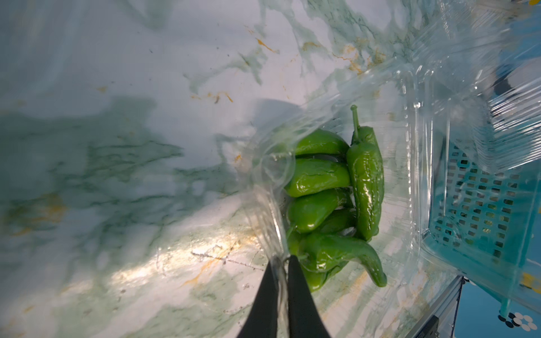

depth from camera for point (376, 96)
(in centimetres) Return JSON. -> {"answer_cm": 20.2}
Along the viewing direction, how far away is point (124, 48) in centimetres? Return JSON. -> {"answer_cm": 8.7}
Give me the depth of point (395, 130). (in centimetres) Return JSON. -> {"answer_cm": 23.4}
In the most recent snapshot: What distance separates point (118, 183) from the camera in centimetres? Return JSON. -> {"answer_cm": 9.2}
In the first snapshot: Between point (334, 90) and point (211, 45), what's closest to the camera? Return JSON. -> {"answer": "point (211, 45)"}
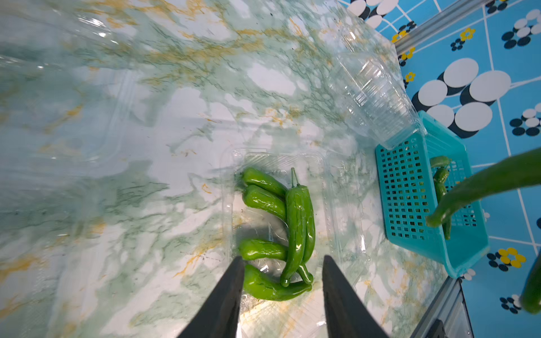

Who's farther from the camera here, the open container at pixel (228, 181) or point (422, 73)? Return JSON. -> {"answer": "point (422, 73)"}
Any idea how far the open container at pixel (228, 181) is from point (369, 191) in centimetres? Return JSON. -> {"answer_cm": 30.1}
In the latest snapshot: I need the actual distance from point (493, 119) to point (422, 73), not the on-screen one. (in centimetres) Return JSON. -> {"answer_cm": 24.4}
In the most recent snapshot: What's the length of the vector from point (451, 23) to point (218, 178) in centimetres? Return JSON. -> {"answer_cm": 83.7}
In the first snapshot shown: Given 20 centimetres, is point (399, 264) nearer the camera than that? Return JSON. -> {"answer": false}
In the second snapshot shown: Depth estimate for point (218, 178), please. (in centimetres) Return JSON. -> {"answer_cm": 21.4}
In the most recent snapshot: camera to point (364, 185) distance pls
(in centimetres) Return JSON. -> {"answer_cm": 38.5}
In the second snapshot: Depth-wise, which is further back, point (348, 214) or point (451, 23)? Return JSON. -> {"answer": "point (451, 23)"}
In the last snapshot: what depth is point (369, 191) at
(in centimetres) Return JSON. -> {"answer_cm": 39.1}
